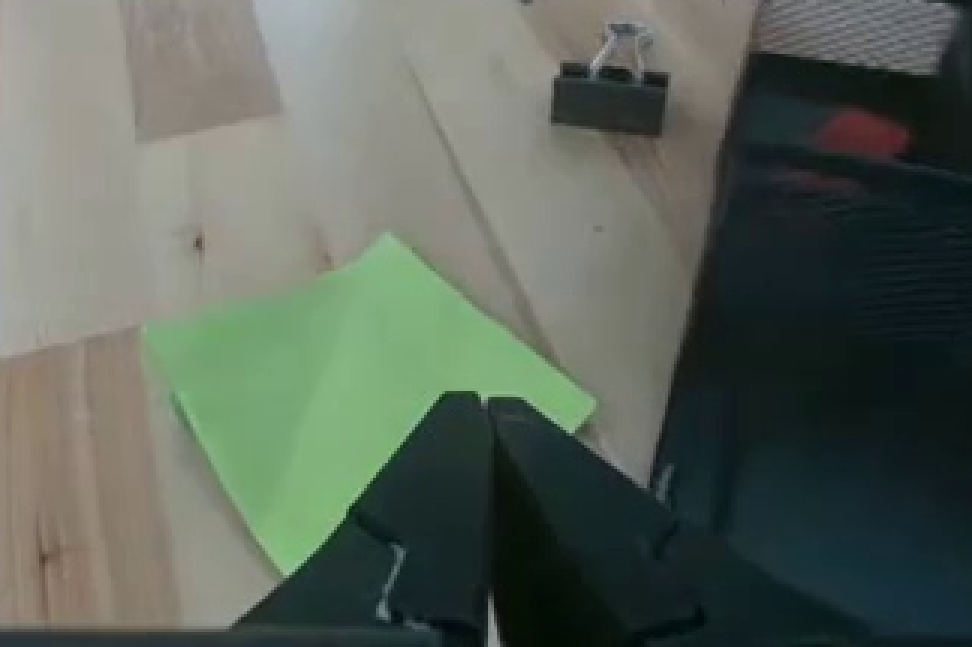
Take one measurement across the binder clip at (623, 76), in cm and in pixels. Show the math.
Real span ~ 3.1 cm
Endpoints: (561, 69), (666, 82)
Apparent span = sqrt((666 - 561)**2 + (82 - 69)**2) = 106 px
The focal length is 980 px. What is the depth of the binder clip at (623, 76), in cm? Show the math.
Distance = focal length * real span / apparent span = 980 * 3.1 / 106 = 28.7 cm
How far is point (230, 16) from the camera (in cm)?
34.7
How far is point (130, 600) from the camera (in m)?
0.196
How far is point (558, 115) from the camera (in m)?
0.292
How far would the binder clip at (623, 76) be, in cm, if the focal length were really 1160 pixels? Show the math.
Distance = focal length * real span / apparent span = 1160 * 3.1 / 106 = 33.9 cm
